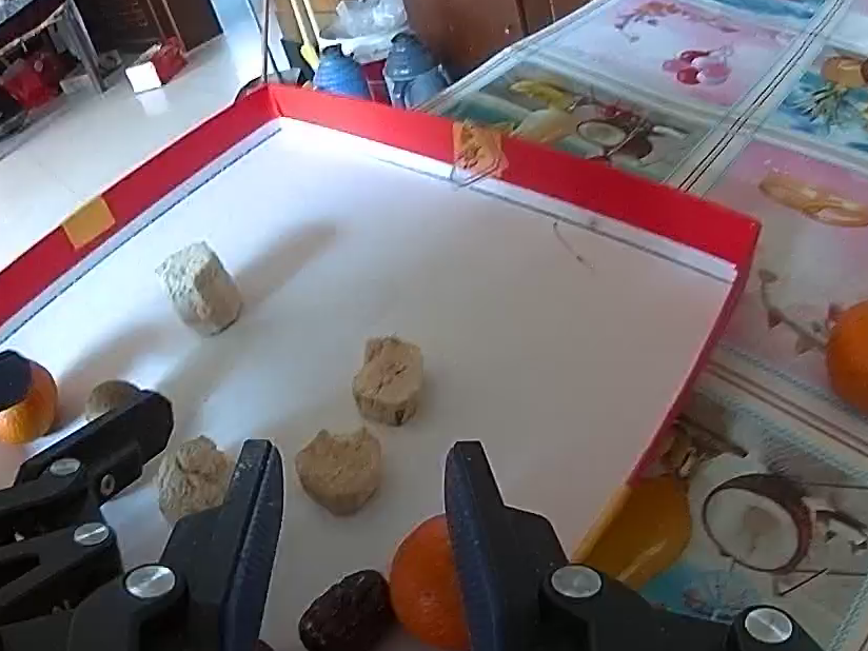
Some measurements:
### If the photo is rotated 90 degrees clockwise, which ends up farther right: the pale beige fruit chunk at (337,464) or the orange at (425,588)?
The pale beige fruit chunk.

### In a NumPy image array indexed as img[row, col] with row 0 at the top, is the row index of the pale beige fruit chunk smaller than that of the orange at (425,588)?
Yes.

